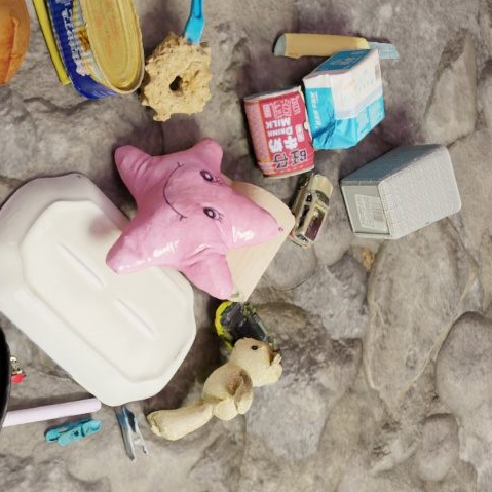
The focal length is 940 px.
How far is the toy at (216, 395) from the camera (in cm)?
99.0
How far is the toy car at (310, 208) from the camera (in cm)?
110.5
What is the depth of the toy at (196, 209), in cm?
94.4
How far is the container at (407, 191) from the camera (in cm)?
115.7
